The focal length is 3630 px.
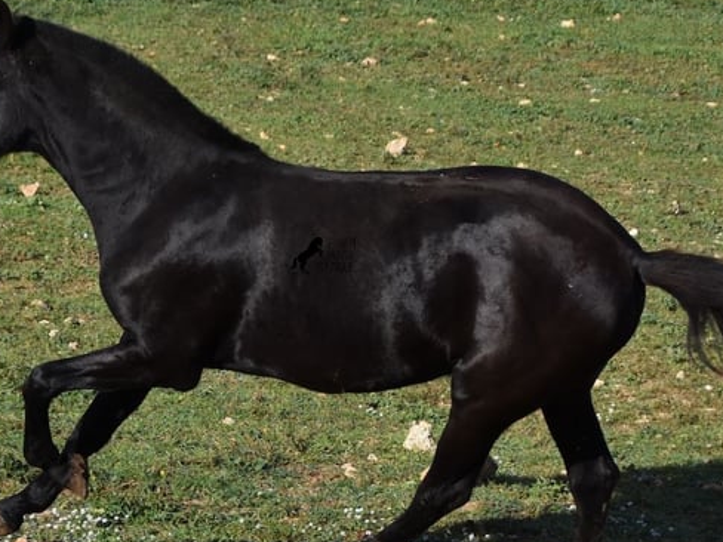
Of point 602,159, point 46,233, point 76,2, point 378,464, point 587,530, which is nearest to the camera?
point 587,530

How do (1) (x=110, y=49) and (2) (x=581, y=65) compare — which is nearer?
(1) (x=110, y=49)

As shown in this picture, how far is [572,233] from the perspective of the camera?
15.2 m

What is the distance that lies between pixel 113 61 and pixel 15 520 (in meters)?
2.19

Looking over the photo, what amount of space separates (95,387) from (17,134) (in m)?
1.37

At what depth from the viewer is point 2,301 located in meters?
25.2

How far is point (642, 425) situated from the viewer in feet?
71.9

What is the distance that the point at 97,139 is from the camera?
16391mm

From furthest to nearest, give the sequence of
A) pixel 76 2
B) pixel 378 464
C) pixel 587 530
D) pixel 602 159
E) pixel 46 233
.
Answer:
1. pixel 76 2
2. pixel 602 159
3. pixel 46 233
4. pixel 378 464
5. pixel 587 530

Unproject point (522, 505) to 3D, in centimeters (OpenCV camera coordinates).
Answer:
(84, 123, 1899)

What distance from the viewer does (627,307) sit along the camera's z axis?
1534 cm

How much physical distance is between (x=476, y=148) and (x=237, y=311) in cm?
1769

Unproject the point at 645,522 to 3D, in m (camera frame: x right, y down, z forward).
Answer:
(1.48, 1.31, 18.87)

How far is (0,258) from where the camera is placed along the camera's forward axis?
88.8ft

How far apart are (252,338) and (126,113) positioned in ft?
4.02

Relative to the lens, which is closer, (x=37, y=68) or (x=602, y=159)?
(x=37, y=68)

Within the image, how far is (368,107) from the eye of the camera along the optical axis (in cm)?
3553

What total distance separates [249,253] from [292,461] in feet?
14.6

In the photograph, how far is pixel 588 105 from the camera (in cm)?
3655

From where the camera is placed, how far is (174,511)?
60.3ft

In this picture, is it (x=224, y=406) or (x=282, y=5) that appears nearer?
(x=224, y=406)

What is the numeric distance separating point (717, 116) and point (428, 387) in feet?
47.6

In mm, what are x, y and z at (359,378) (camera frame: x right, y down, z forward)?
(-10, 469, 15816)
